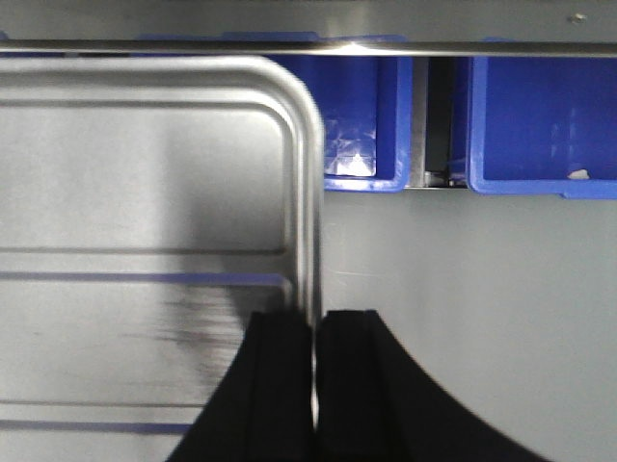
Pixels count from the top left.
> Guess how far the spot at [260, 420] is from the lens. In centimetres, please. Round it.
8 centimetres
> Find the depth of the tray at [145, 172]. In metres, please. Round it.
0.13 metres
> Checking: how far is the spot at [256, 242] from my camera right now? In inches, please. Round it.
5 inches
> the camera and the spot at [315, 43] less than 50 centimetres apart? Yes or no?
Yes
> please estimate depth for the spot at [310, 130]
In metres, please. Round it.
0.12 metres
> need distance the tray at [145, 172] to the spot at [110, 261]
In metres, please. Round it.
0.03 metres
